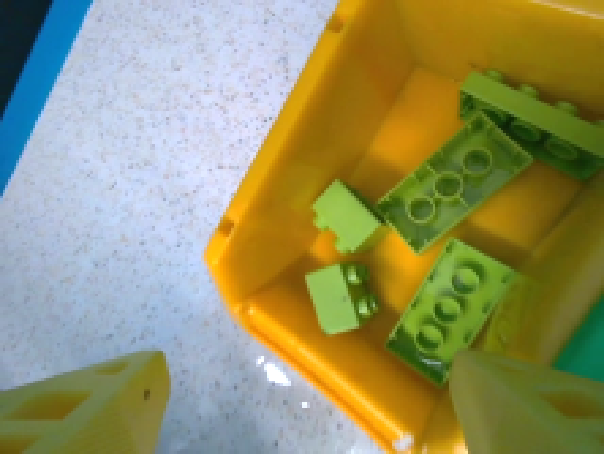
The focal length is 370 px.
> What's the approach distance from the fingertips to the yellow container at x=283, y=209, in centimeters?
8.7 cm
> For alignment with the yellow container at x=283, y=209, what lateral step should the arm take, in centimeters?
1.1 cm left
